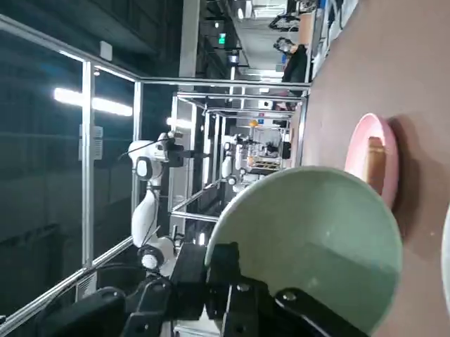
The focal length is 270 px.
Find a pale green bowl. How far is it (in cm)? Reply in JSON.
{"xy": [313, 231], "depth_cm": 17.3}
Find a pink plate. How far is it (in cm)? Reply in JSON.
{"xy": [373, 126], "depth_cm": 42.5}
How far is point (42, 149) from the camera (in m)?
2.80
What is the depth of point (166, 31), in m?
4.73
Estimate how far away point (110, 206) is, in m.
3.90
